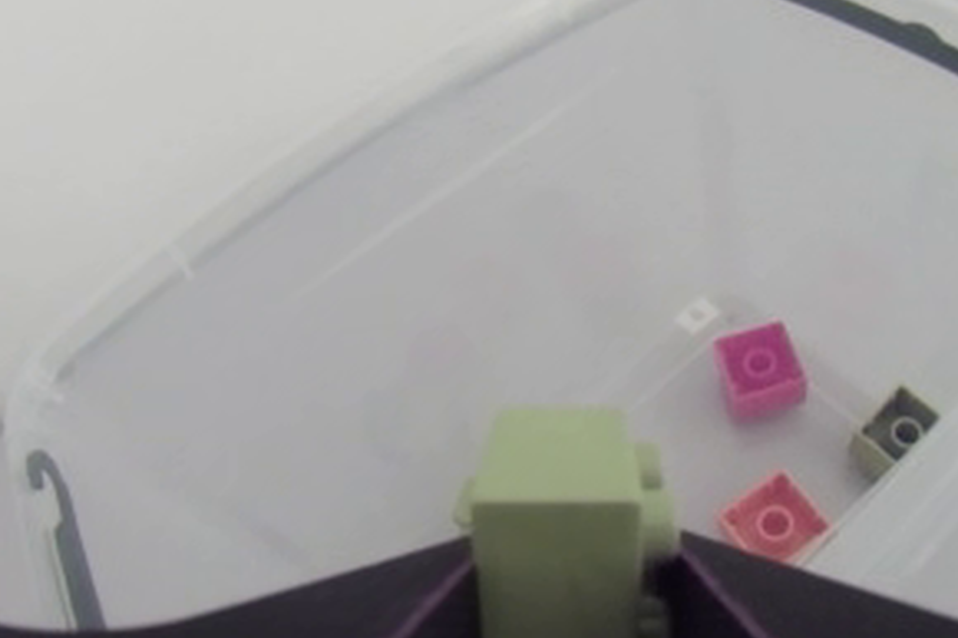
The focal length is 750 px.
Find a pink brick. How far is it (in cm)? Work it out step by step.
Position in the image: (758, 358)
Endpoints: (749, 332), (771, 411)
Span in pixels = sqrt((771 - 749)^2 + (411 - 332)^2) = 82 px
Actual span ≈ 3.5 cm
Depth = focal length * actual span / span in pixels = 750 * 3.5 / 82 = 32.0 cm
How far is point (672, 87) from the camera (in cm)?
26.9
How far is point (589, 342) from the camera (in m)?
0.338
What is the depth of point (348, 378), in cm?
25.0
